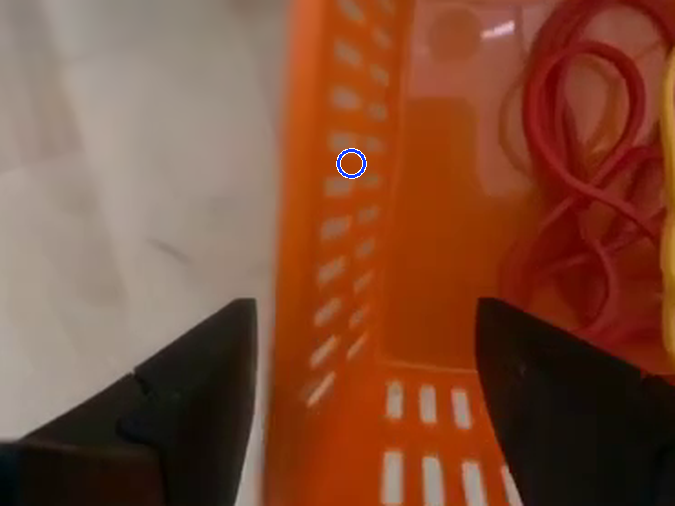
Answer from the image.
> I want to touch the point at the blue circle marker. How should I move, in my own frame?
left by 0.3 cm, up by 3.0 cm and back by 0.2 cm
